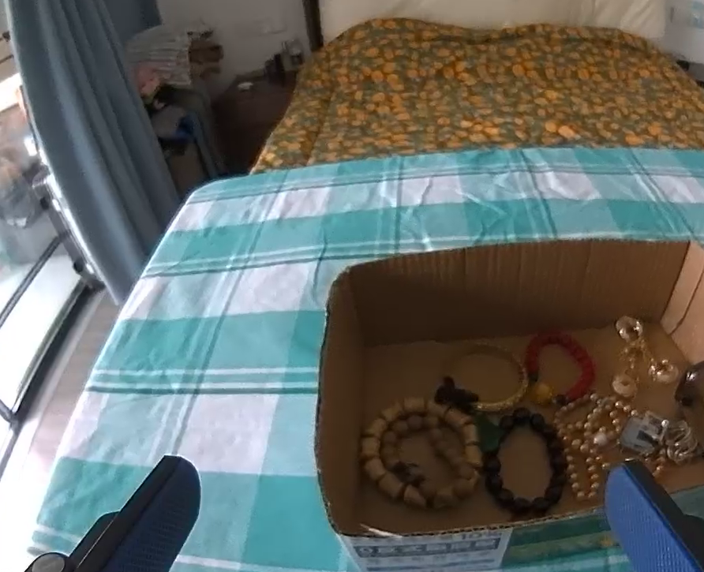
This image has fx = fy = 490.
Question: Now find how far the surface at (107,84) is from the surface at (334,332). A rough figure will do. Answer in a sentence.
Answer: The direct distance between the surface at (334,332) and the surface at (107,84) works out to 168 cm.

Question: Now find how far the surface at (653,338) is from the surface at (346,558). A rough figure will do. Answer in a sentence.
Answer: The direct distance between the surface at (346,558) and the surface at (653,338) works out to 31 cm.

Question: Now find how far the surface at (28,103) is from the surface at (428,428). A rough figure will do. Answer in a sentence.
Answer: The direct distance between the surface at (428,428) and the surface at (28,103) works out to 165 cm.

Question: Can you tell how far the surface at (653,338) is from the camera? A rough figure will do. Answer in a sentence.
Answer: The estimated depth of the surface at (653,338) from the camera is 36 cm.

Question: I need the depth offset of the surface at (138,203) relative to the surface at (334,332), please. A rough figure will do. Answer in a sentence.
Answer: The distance from the camera to the surface at (138,203) minus the distance to the surface at (334,332) comes out to 137 cm.

